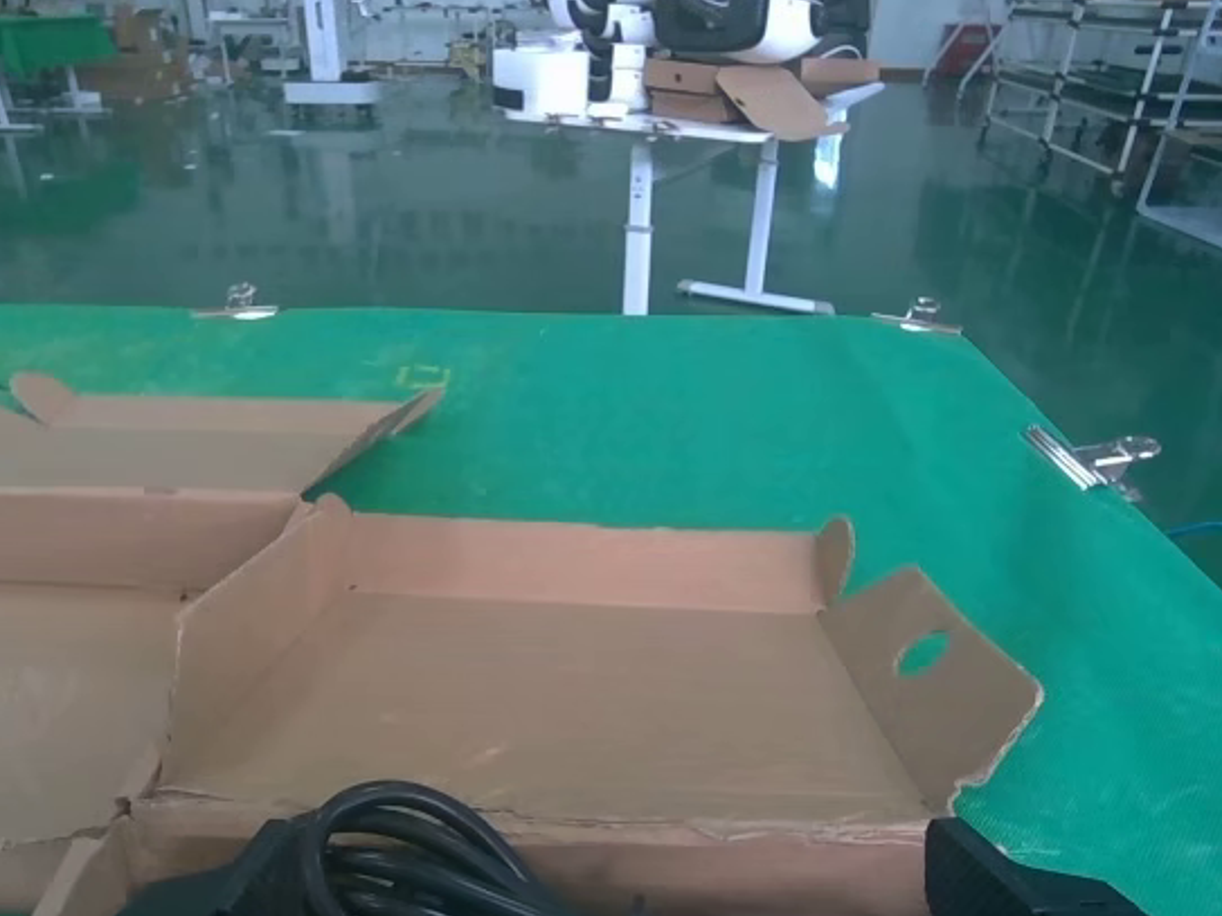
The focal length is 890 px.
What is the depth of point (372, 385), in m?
0.61
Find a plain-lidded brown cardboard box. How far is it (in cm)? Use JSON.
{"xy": [689, 728], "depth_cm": 31.1}
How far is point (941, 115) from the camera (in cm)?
493.8
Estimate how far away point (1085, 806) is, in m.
0.31
